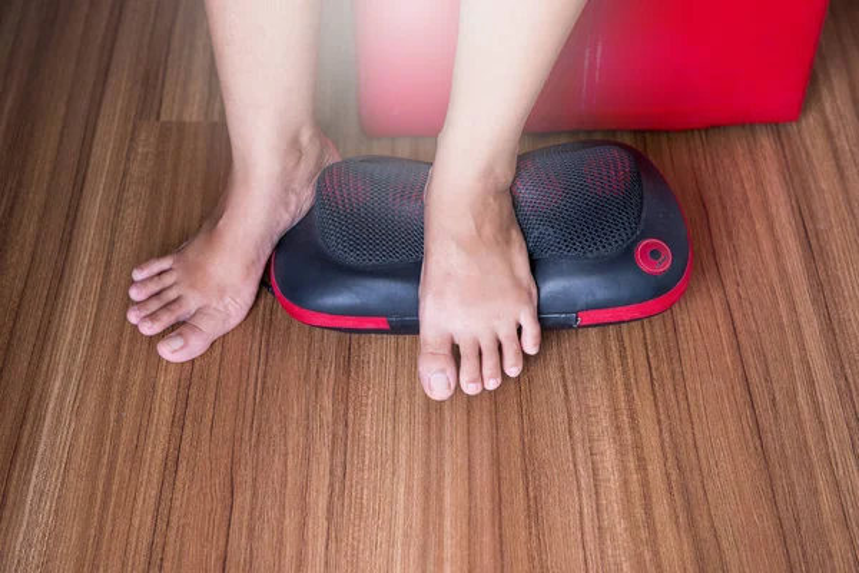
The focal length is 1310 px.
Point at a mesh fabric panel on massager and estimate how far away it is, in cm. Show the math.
Location: (539, 188)
Edges: (318, 214), (642, 196)
Apparent size = √((642 − 318)² + (214 − 196)²) = 324 px
Actual size ≈ 25.6 cm
Distance = focal length × actual size ÷ apparent size = 1310 × 25.6 ÷ 324 = 103.5 cm
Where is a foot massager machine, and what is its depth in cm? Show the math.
Location: (557, 217)
Edges: (274, 254), (686, 228)
Apparent size = √((686 − 274)² + (254 − 228)²) = 413 px
Actual size ≈ 32.4 cm
Distance = focal length × actual size ÷ apparent size = 1310 × 32.4 ÷ 413 = 102.8 cm
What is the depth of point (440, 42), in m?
1.082
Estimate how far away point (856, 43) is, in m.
1.232
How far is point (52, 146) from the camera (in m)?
1.174
